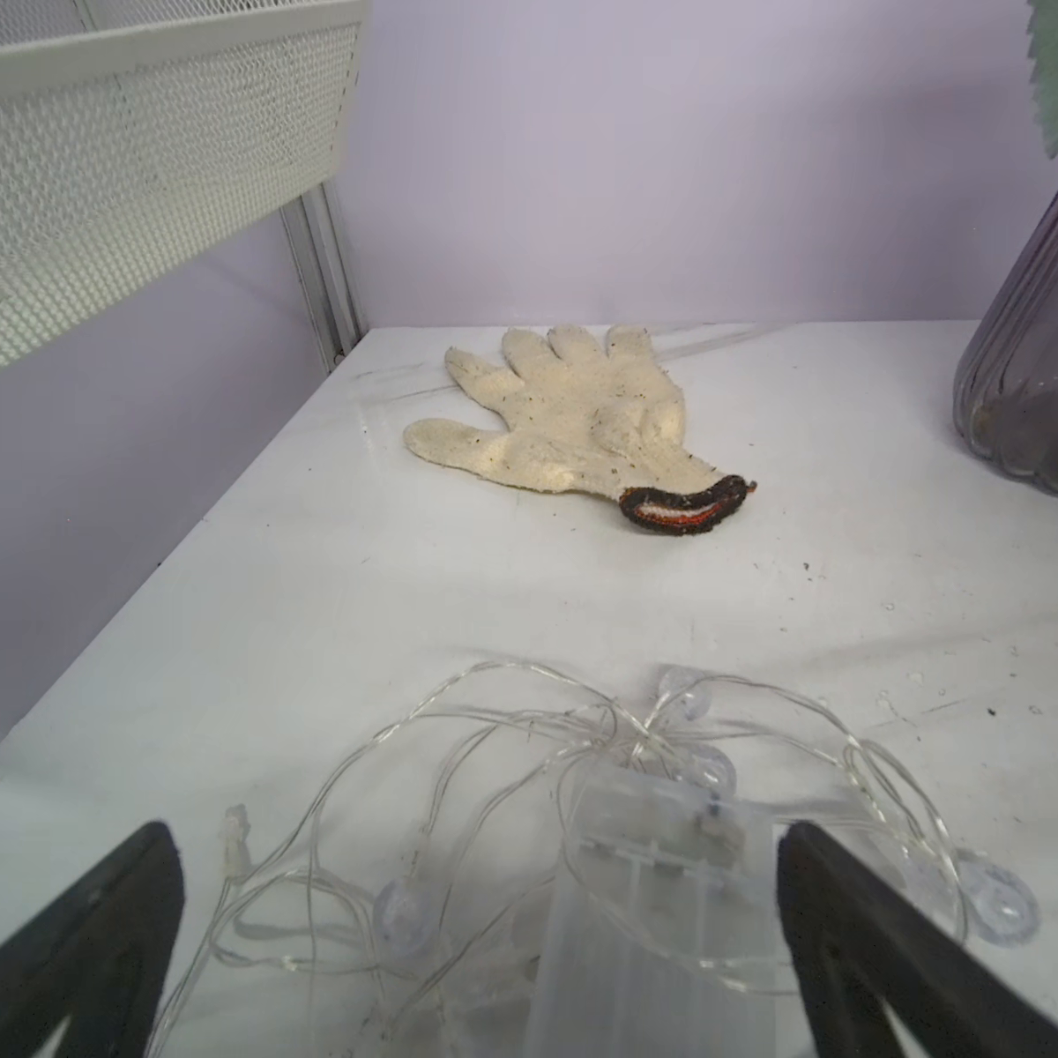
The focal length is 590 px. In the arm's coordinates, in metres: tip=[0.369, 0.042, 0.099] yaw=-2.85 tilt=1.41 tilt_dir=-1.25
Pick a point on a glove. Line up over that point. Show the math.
Glove: pixel (586, 406)
Spot straight below the gripper: (534, 1035)
Error right in the picture ~ 0.048 m
Error up in the picture ~ 0.263 m
Picture right, in the arm's axes = (cos(yaw), sin(yaw)) = (cos(-2.85), sin(-2.85)) = (-0.958, -0.287)
Picture up, in the arm's axes = (-sin(yaw), cos(yaw)) = (0.287, -0.958)
Move = error right * picture right + error up * picture up = 0.048 * (-0.958, -0.287) + 0.263 * (0.287, -0.958) = (0.029, -0.266) m
Target = tip + move = (0.369, 0.042) + (0.029, -0.266) = (0.398, -0.224) m
Length of the move = sqrt(0.029**2 + (-0.266)**2) = 0.268 m
Already lined up (within 0.02 m)? 0.268 >= 0.02, so no
